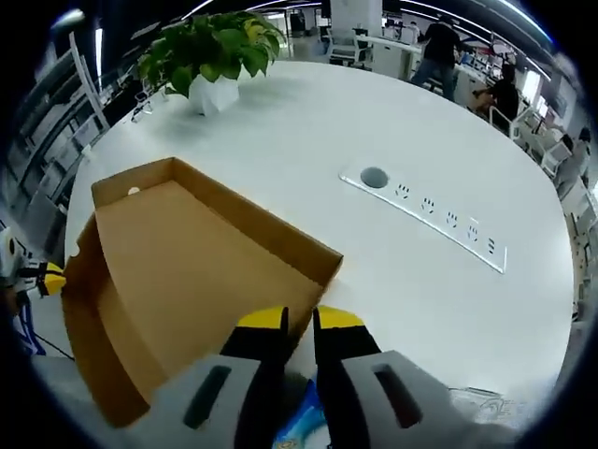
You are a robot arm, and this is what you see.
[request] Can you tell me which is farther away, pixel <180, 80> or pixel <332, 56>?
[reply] pixel <332, 56>
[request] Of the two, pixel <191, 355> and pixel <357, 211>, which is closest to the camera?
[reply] pixel <191, 355>
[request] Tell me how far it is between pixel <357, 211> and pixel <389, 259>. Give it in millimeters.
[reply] 70 mm
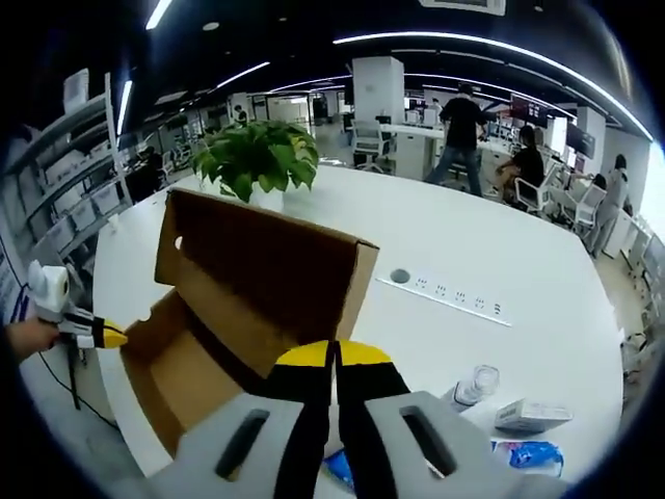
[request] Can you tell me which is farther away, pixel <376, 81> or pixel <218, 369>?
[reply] pixel <376, 81>
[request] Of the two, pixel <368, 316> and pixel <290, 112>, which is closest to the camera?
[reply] pixel <368, 316>
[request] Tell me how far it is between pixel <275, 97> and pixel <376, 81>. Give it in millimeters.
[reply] 2874 mm
